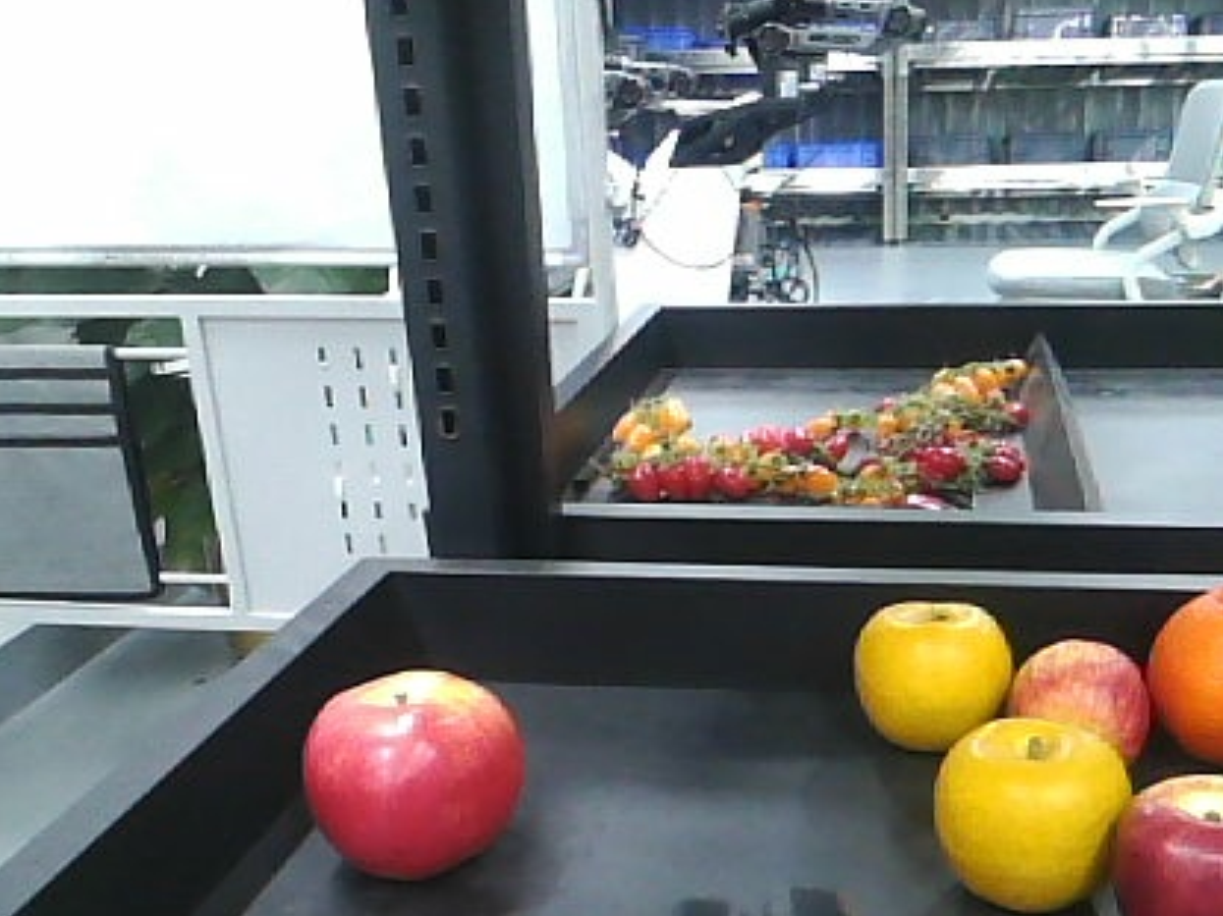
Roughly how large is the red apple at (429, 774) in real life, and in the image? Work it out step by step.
True span ≈ 9.4 cm
Opposite edges: (305, 774), (523, 774)
Span in pixels = 523 − 305 = 218 px
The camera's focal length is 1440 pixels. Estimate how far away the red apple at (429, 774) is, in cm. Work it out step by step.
Depth = focal length × true span / span in pixels = 1440 × 9.4 / 218 = 62.1 cm
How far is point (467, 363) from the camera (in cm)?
82.8
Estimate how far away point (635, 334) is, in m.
1.46
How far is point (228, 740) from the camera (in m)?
0.66
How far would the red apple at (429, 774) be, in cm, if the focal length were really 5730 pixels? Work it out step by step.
Depth = focal length × true span / span in pixels = 5730 × 9.4 / 218 = 247.1 cm
